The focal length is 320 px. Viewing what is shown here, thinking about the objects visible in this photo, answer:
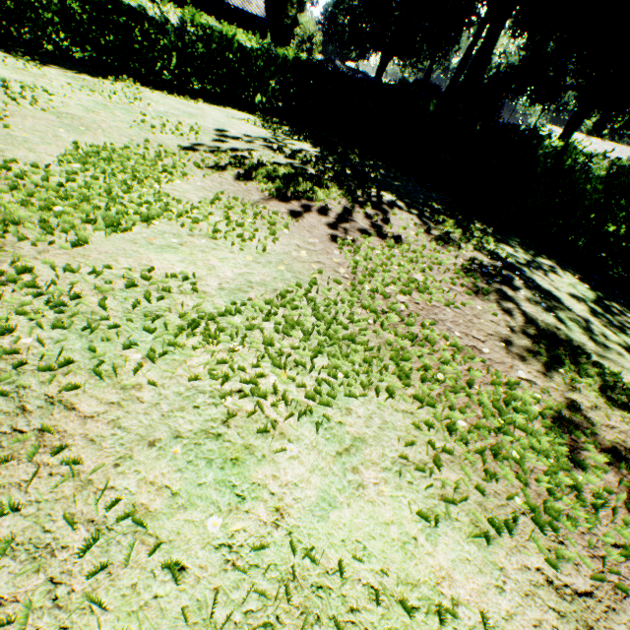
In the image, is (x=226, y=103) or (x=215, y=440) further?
(x=226, y=103)

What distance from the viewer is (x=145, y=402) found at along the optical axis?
2131 mm

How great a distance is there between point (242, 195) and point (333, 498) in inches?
199

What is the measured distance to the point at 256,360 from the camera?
106 inches

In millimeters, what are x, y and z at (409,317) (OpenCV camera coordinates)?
(1103, 29, 3697)

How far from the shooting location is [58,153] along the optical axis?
16.3 feet

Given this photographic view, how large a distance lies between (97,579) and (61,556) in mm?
203

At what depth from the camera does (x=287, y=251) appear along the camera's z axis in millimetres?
4266

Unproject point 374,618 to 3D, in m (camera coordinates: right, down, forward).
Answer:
(0.30, 1.54, 1.60)

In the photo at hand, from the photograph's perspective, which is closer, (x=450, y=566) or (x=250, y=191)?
(x=450, y=566)

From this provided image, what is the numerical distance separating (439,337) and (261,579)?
272 cm

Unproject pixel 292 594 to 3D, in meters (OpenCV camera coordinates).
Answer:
(-0.11, 1.41, 1.59)

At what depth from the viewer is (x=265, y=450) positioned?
2127mm

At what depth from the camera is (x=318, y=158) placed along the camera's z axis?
8.77m

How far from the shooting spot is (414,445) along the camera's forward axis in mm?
2443

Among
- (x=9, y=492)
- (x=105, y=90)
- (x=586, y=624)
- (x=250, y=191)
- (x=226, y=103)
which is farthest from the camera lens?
(x=226, y=103)

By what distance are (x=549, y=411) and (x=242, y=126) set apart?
10.6 m

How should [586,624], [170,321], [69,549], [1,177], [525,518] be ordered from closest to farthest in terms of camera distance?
[69,549], [586,624], [525,518], [170,321], [1,177]

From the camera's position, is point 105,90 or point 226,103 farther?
point 226,103

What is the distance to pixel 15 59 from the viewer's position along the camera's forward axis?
8531 millimetres

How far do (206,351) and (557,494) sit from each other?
2897 millimetres

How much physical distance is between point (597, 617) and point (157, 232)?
488 centimetres

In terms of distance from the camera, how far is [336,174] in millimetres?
8227
